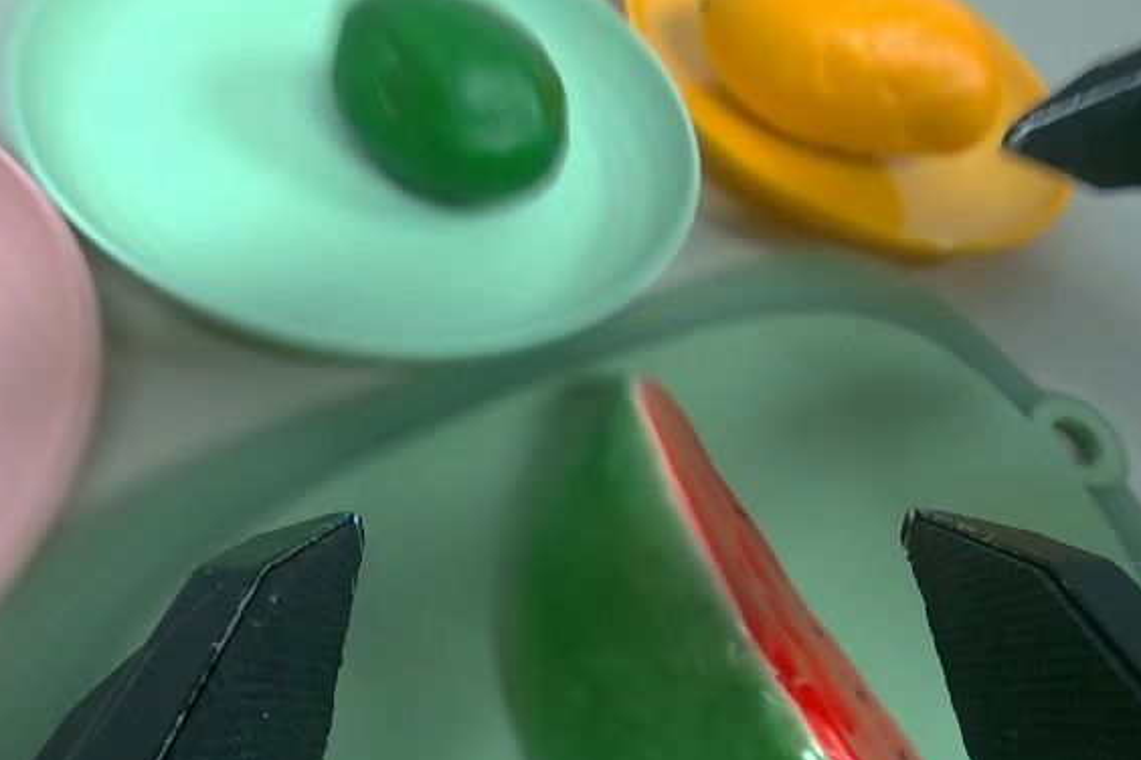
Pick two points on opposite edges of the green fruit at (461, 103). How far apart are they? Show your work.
Actual size ≈ 6.8 cm
Endpoints: (334, 63), (566, 136)
Size in the image = √((566 − 334)² + (136 − 63)²) = 243 px
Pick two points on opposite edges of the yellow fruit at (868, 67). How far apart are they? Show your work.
Actual size ≈ 9.6 cm
Endpoints: (715, 67), (996, 67)
Size in the image = 996 − 715 = 281 px
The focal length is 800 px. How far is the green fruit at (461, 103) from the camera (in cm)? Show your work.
Depth = focal length × actual size / size in the image = 800 × 6.8 / 243 = 22.4 cm
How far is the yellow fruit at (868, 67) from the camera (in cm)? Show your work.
Depth = focal length × actual size / size in the image = 800 × 9.6 / 281 = 27.3 cm
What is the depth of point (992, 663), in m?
0.083
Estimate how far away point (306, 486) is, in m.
0.182
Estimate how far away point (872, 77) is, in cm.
26.2
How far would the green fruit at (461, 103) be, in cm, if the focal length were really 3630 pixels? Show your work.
Depth = focal length × actual size / size in the image = 3630 × 6.8 / 243 = 101.6 cm
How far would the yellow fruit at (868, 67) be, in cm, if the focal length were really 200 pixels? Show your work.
Depth = focal length × actual size / size in the image = 200 × 9.6 / 281 = 6.8 cm
